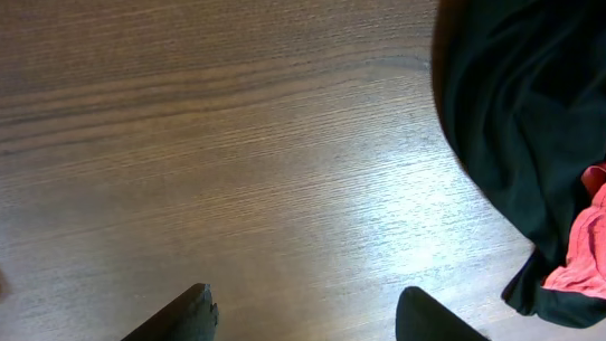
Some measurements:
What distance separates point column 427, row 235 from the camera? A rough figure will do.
33 centimeters
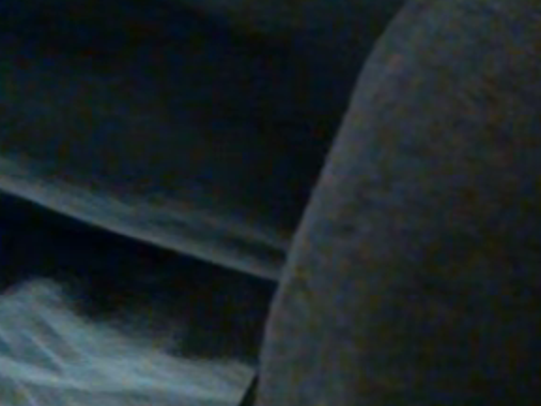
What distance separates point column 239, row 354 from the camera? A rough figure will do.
15 centimeters
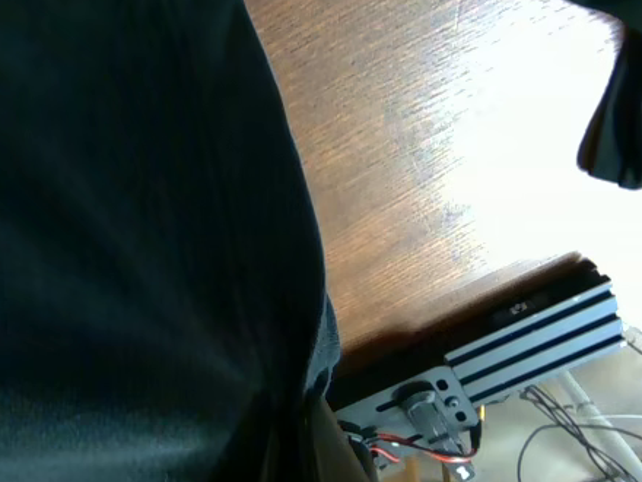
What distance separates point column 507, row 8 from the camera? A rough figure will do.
21 centimeters
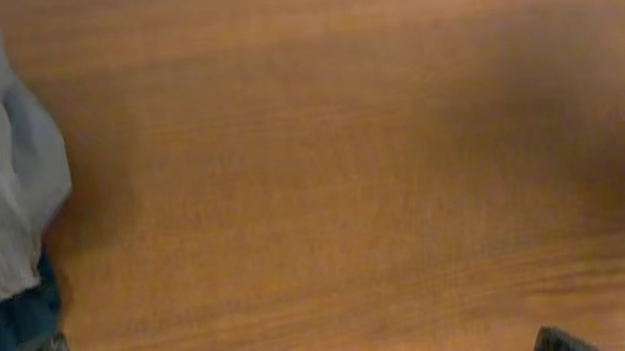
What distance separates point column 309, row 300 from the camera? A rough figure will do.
33 centimeters
